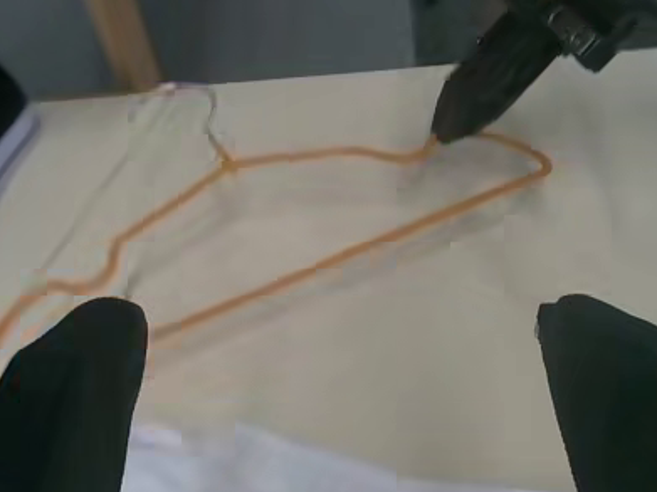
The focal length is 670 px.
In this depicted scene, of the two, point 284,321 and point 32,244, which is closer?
point 284,321

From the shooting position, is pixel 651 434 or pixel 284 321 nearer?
pixel 651 434

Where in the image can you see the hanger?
(331, 262)

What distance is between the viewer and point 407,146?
40.3 cm

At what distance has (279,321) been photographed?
0.987 ft

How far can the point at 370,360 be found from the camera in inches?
10.71

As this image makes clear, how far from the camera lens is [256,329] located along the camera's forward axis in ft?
0.98

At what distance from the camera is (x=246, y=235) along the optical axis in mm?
360

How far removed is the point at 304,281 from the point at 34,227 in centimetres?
19.8

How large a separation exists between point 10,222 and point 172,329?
181 millimetres

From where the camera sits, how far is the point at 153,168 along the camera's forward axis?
441 mm

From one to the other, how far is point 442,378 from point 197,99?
0.34 m

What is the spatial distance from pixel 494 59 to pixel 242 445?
0.655 ft

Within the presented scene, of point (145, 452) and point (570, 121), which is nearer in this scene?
point (145, 452)

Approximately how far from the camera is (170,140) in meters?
0.47

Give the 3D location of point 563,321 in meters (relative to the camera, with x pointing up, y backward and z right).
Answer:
(-0.011, -0.099, 0.034)

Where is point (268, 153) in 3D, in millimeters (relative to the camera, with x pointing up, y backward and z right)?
(59, -428, -39)

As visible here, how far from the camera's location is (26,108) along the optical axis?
0.51 metres
